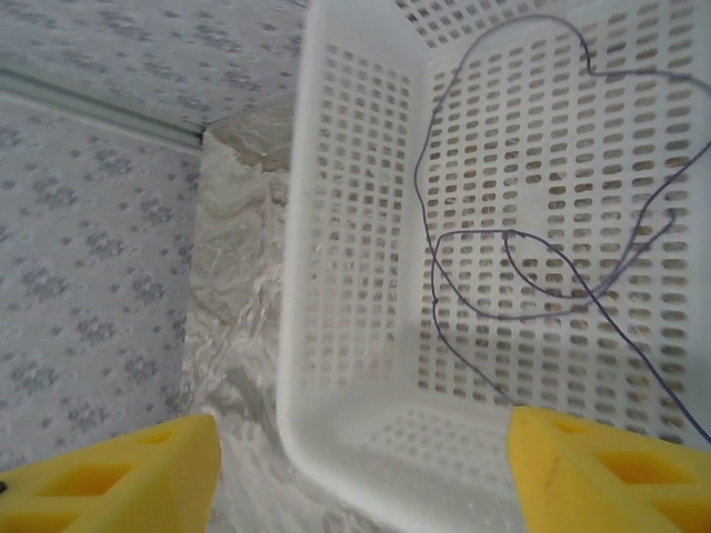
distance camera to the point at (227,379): 527 millimeters.
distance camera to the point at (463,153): 328 millimeters.
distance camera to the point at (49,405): 545 millimeters.
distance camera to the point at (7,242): 513 millimeters.
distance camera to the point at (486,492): 224 millimeters.
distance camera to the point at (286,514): 436 millimeters.
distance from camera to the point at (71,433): 563 millimeters.
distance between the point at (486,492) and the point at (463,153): 229 millimeters.
